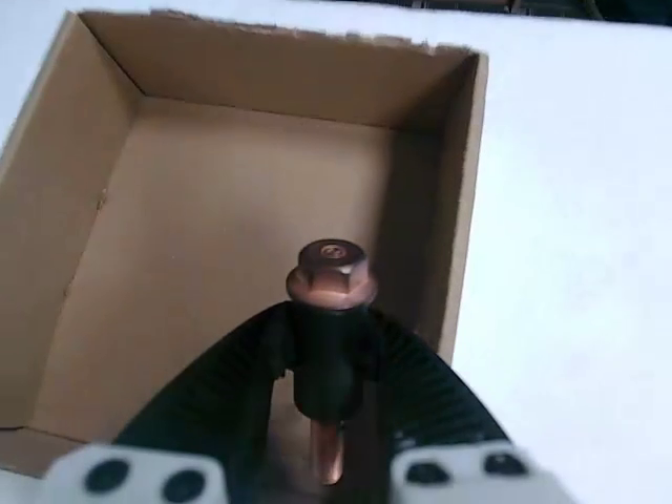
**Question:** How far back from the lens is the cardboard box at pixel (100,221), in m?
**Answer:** 0.223 m

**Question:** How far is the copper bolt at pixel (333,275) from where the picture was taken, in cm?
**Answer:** 11.8 cm

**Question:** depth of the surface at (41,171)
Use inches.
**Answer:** 7.7 in

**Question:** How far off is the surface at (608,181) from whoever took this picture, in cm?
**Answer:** 20.9 cm

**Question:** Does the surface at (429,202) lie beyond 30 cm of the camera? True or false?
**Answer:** false

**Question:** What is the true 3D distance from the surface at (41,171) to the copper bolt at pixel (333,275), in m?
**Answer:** 0.150 m

